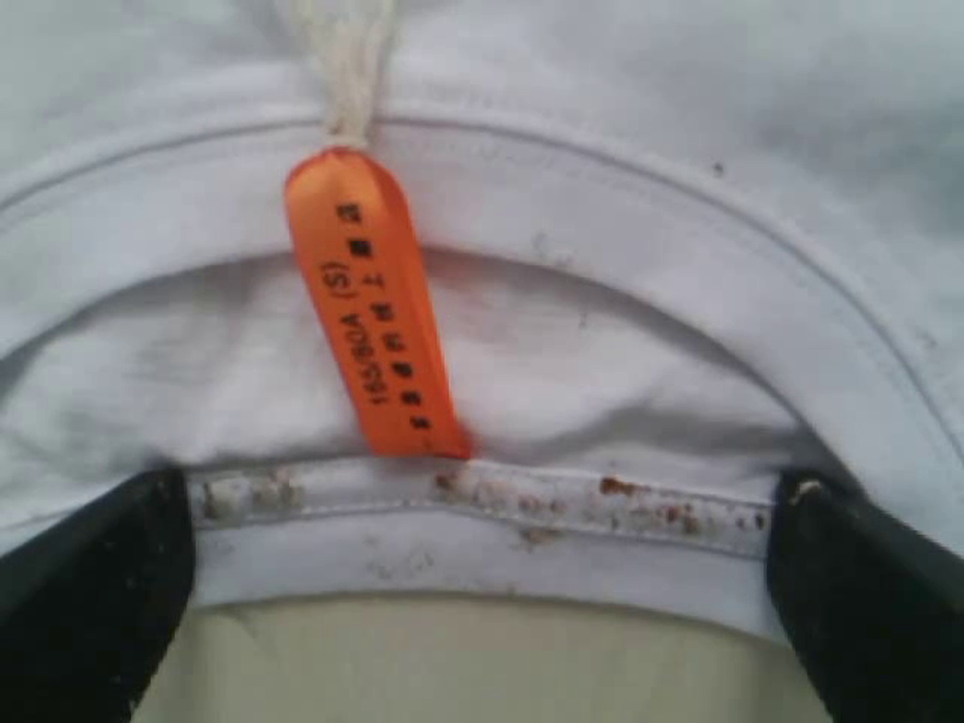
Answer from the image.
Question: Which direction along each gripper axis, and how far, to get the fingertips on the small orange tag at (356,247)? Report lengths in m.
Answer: The end effector reaches the small orange tag with its fingertips after moving 0.016 metres to the left, 0.050 metres up and 0.016 metres back.

